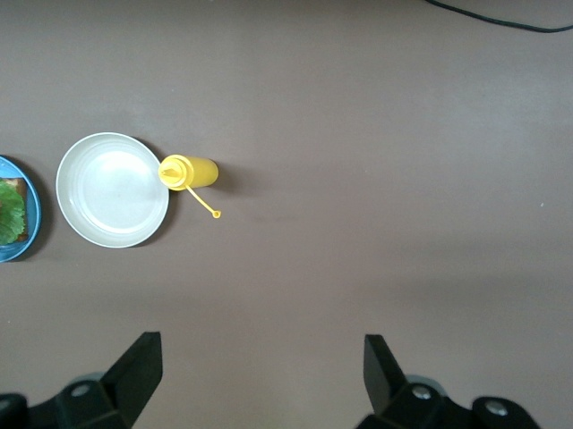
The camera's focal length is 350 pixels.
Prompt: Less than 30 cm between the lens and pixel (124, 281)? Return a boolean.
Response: False

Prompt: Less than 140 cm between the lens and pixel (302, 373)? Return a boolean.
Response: True

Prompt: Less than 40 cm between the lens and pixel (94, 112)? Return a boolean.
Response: False

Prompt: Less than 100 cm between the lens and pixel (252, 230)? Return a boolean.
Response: True

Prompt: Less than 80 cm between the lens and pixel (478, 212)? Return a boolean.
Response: True

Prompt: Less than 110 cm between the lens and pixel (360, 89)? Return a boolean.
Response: True

